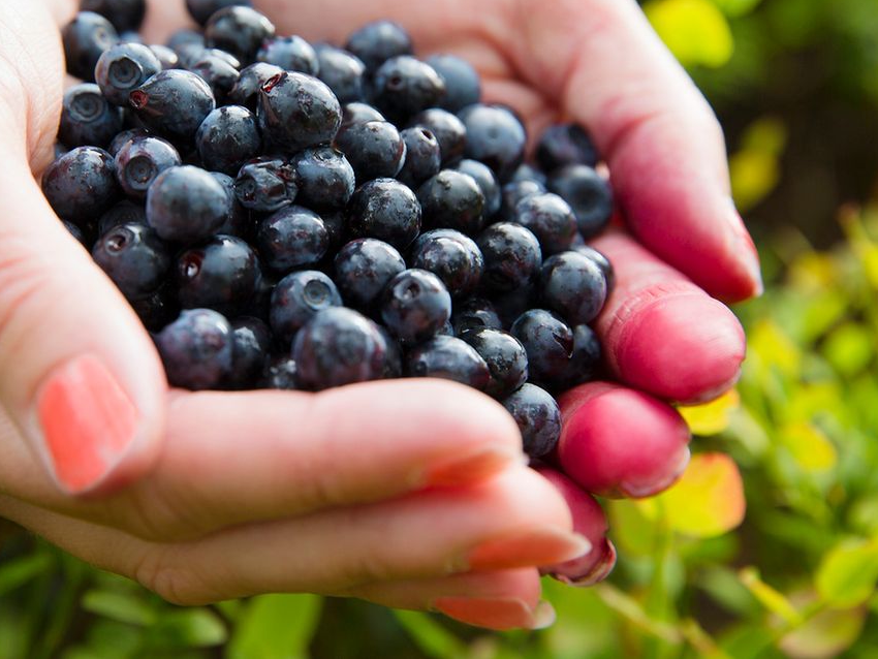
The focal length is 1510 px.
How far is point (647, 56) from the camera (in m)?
0.196
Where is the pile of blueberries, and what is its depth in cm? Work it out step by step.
Position in the image: (327, 209)
Opposite edges: (67, 100), (592, 317)
Size in the image = √((592 − 67)² + (317 − 100)²) = 568 px
Physical size ≈ 6.4 cm
Distance from the camera = focal length × physical size / size in the image = 1510 × 6.4 / 568 = 17.0 cm
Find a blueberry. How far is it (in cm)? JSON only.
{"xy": [338, 349], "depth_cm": 14.8}
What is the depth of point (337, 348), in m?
0.148
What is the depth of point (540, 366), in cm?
16.9
